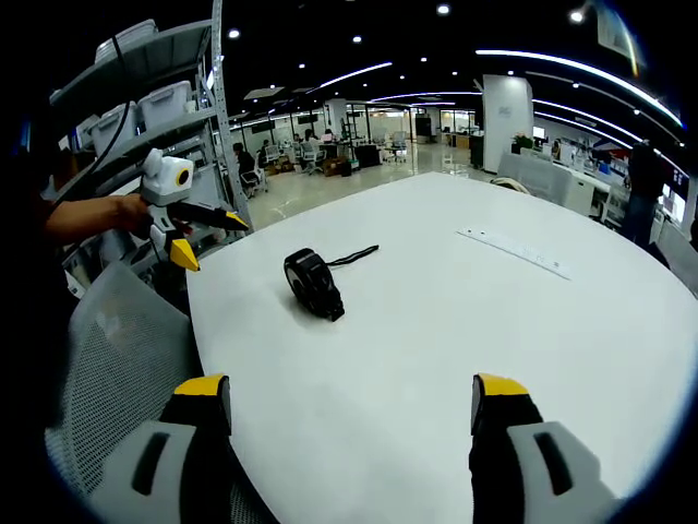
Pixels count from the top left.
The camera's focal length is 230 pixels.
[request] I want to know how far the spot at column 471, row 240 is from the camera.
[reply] about 18.3 inches
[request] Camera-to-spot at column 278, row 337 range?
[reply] about 12.0 inches
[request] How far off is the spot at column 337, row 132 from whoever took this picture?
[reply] about 211.8 inches
